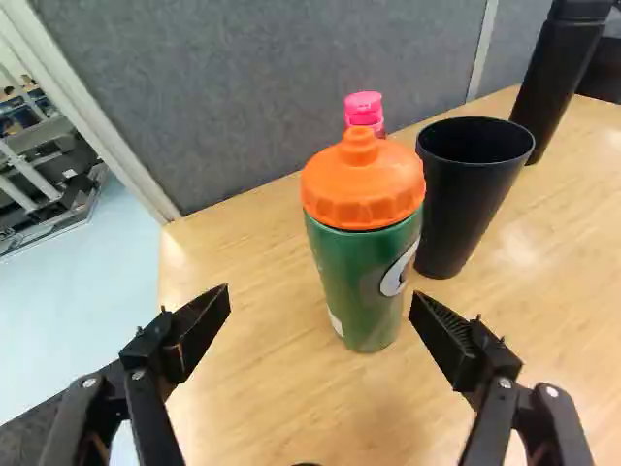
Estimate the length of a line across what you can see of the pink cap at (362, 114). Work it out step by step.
True size ≈ 4.9 cm
Edge pixels: (344, 115), (383, 113)
Size in the image = √((383 − 344)² + (115 − 113)²) = 39 px
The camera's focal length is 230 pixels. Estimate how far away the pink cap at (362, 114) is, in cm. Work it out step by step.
Depth = focal length × true size ÷ size in the image = 230 × 4.9 ÷ 39 = 28.9 cm
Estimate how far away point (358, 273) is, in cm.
13.8
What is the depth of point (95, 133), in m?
0.345
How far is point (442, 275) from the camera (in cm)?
28.6
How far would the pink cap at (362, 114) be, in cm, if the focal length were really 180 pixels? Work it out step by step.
Depth = focal length × true size ÷ size in the image = 180 × 4.9 ÷ 39 = 22.6 cm
